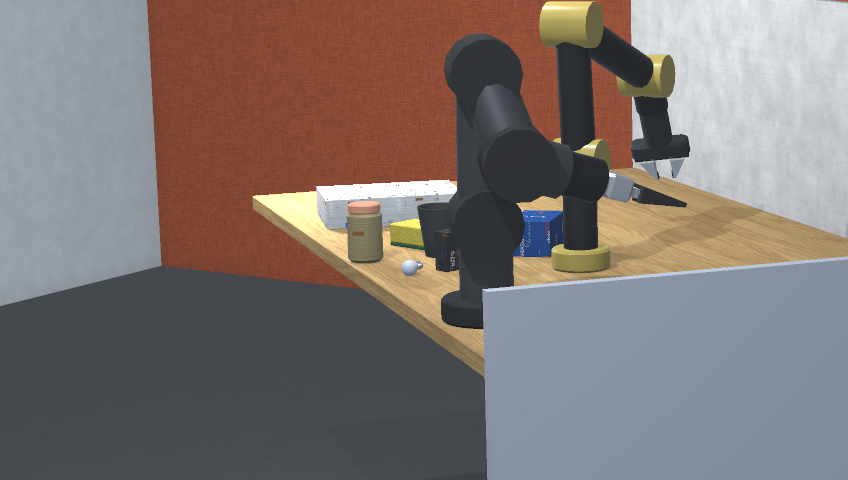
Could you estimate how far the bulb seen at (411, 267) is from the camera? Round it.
~11 ft
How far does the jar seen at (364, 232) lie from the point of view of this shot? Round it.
~11 ft
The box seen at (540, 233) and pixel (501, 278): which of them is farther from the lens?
the box seen at (540, 233)
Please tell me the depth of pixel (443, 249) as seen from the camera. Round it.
~11 ft
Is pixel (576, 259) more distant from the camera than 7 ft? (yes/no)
yes
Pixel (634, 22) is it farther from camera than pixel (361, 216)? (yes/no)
yes
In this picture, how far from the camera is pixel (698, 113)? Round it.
~13 ft
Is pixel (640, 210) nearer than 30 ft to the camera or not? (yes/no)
yes
